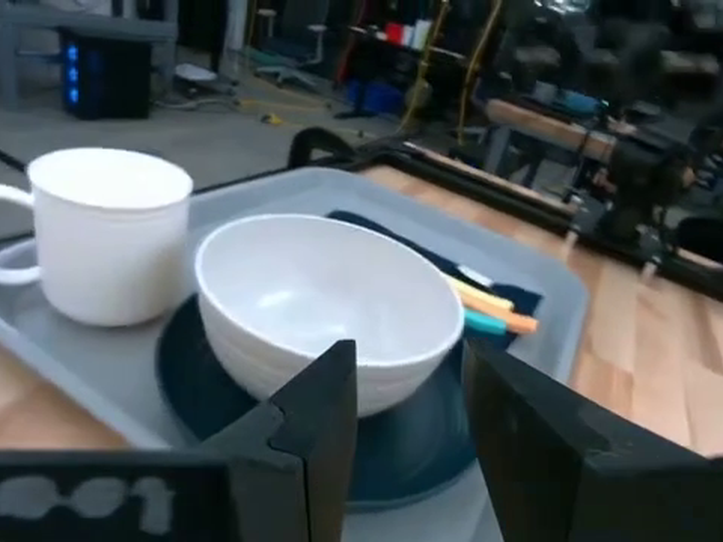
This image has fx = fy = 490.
**Question:** what is distance of the point at x=252, y=324 to the camera
Use cm.
**Answer:** 30.3

**Question:** So how far away from us is the point at x=53, y=146 in this picture, in cm?
**Answer:** 257.5

**Question:** Pick the nearer of the point at x=235, y=368 and the point at x=173, y=137.
**Answer:** point at x=235, y=368

**Question:** depth of the point at x=517, y=341 relative to the point at x=24, y=330, how much more
Use cm.
**Answer:** 12.5

**Question:** The point at x=384, y=420 is less than 60 cm from camera, true?
**Answer:** yep

**Question:** Give me the direct distance from the point at x=252, y=324 to the point at x=517, y=341. Use cm.
**Answer:** 22.9

**Question:** What is the distance between the point at x=235, y=368 and the point at x=24, y=330, measured point to point, in cm?
**Answer:** 14.7

